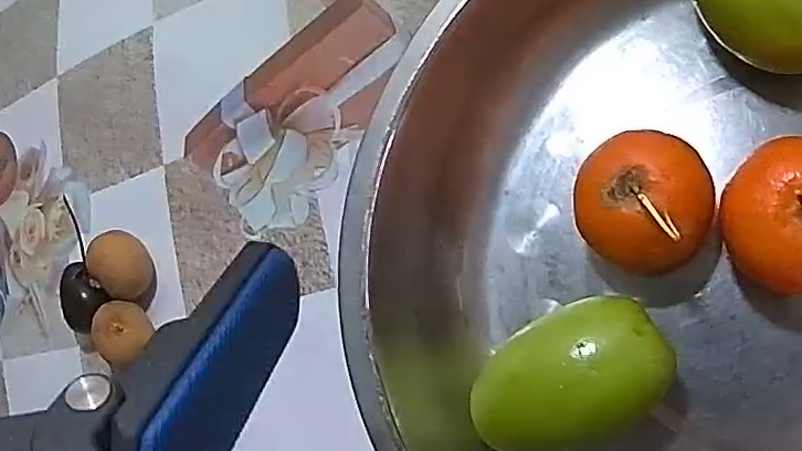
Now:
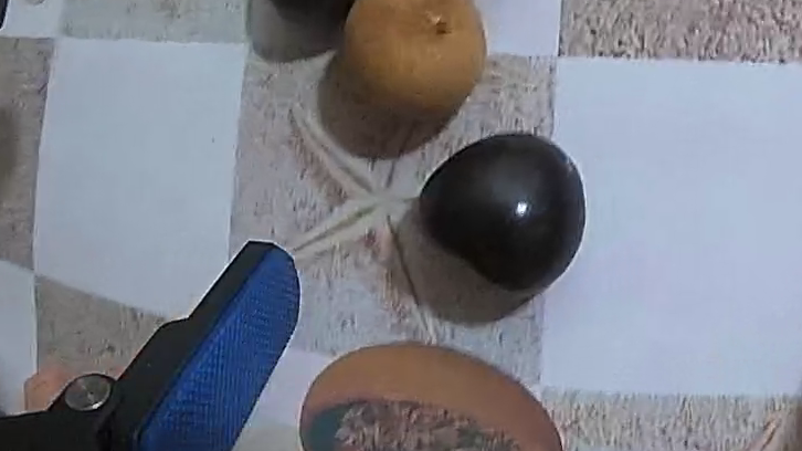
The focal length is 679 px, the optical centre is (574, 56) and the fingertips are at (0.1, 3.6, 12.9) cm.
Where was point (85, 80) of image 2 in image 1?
[20, 379]
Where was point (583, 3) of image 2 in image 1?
[190, 294]
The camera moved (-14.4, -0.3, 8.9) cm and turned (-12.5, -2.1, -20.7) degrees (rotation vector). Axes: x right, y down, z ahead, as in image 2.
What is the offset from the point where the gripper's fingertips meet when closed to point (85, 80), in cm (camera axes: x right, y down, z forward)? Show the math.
Match in image 1: (20, 379)
Lens distortion: too large to triangulate
Estimated depth ≈ 13.5 cm
Right of the camera ≈ -12.0 cm
Down from the camera ≈ 0.6 cm
From the fingertips = (right, down, depth) - fingertips = (-12.0, 0.6, 13.5) - (0.1, 3.6, 12.9) = (-12.1, -3.0, 0.6) cm
Between the fingers? no
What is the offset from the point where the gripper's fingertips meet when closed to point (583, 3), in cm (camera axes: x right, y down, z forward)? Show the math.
Match in image 1: (190, 294)
Lens distortion: too large to triangulate
Estimated depth ≈ 12.7 cm
Right of the camera = (x - centre x) · depth / focal length = (583 - 574) · 12.7 / 679 = 0.2 cm
Down from the camera = (y - centre y) · depth / focal length = (3 - 56) · 12.7 / 679 = -1.0 cm
From the fingertips = (right, down, depth) - fingertips = (0.2, -1.0, 12.7) - (0.1, 3.6, 12.9) = (0.1, -4.6, -0.2) cm
Between the fingers? no
